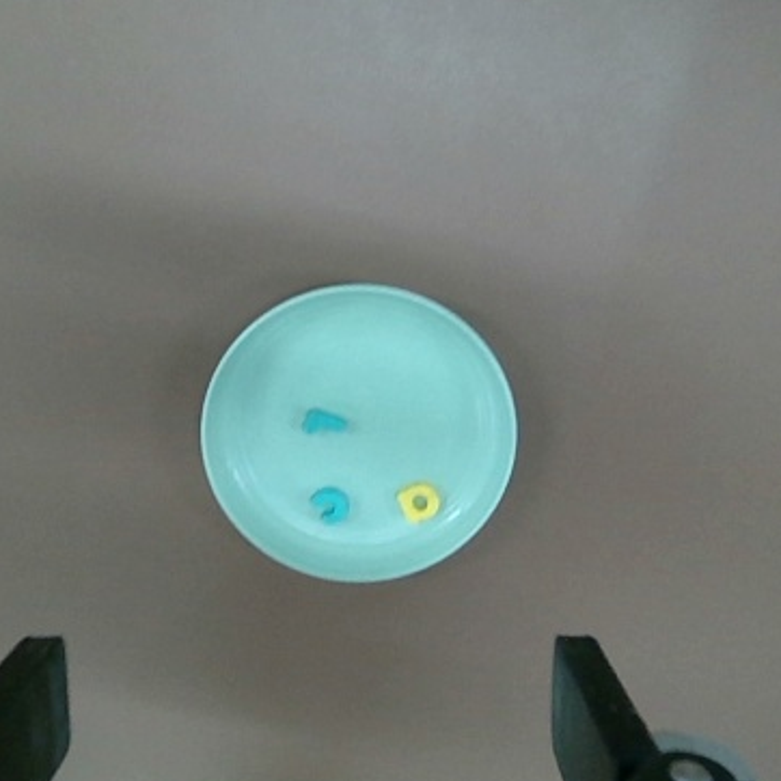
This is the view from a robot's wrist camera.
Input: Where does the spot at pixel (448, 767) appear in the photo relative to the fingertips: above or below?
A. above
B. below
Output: B
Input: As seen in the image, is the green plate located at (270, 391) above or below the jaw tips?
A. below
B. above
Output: B
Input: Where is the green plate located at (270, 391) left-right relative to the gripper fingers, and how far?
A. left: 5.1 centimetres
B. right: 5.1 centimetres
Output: A
